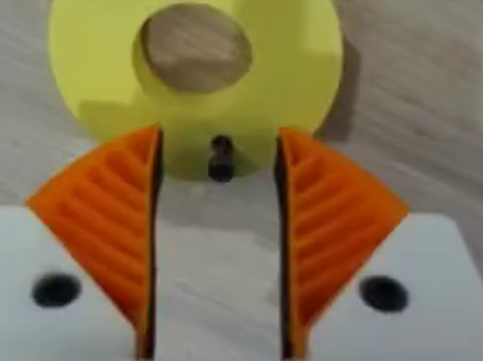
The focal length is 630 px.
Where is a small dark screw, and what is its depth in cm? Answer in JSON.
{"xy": [224, 157], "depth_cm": 20.7}
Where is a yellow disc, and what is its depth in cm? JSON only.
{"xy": [198, 38], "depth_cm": 20.3}
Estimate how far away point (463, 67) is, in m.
0.201
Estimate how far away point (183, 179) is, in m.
0.222
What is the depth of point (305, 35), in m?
0.184
